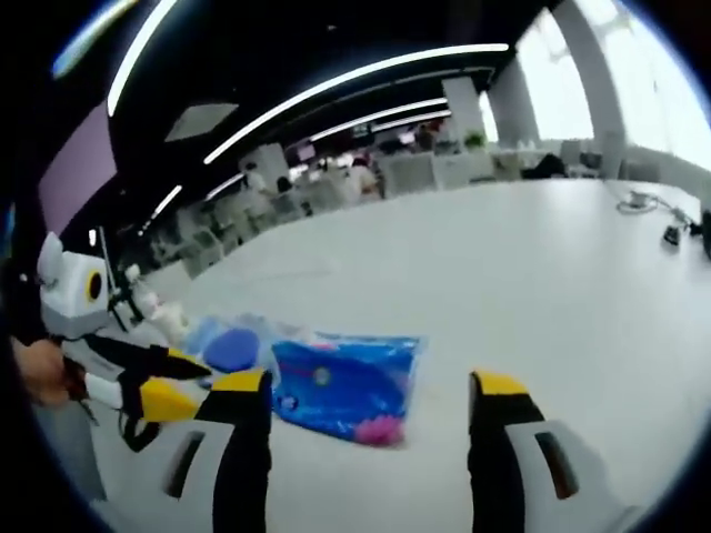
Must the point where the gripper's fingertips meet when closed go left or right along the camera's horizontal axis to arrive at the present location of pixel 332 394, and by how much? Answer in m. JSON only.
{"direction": "left", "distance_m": 0.039}

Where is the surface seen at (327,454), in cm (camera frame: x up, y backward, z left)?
(-13.6, -13.3, 2.9)

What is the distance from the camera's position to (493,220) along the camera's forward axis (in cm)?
43.6

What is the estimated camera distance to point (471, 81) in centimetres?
367.5

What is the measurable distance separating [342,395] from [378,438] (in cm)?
5.1

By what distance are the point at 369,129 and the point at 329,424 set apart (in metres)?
3.521

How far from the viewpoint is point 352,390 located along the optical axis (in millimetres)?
172

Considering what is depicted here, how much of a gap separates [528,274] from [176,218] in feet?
19.777

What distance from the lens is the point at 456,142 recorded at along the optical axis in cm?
455.3

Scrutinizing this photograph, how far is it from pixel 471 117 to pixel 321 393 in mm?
5851

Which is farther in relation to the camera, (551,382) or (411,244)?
(411,244)

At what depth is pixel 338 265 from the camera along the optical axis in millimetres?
446

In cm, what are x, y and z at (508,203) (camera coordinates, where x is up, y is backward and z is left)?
(17.3, -51.2, -36.6)

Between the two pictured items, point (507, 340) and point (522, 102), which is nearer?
point (507, 340)

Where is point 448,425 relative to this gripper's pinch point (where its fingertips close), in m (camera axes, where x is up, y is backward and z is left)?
(-0.054, -0.005, -0.046)

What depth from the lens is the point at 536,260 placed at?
0.269 metres

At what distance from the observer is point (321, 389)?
0.595ft

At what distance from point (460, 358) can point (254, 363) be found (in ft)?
0.712

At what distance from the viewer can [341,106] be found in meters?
4.394

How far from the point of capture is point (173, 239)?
12.851 ft

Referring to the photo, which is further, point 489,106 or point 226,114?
point 489,106

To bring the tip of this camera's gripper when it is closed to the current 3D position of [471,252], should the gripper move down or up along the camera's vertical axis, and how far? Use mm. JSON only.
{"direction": "up", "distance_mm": 84}

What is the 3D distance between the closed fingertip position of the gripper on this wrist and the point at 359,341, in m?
0.118

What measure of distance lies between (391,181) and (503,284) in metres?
1.996

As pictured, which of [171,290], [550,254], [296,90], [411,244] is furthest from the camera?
[296,90]

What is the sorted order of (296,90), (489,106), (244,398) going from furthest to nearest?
(489,106) → (296,90) → (244,398)

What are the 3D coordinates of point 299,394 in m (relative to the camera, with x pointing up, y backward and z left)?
(-0.111, -0.183, 0.060)
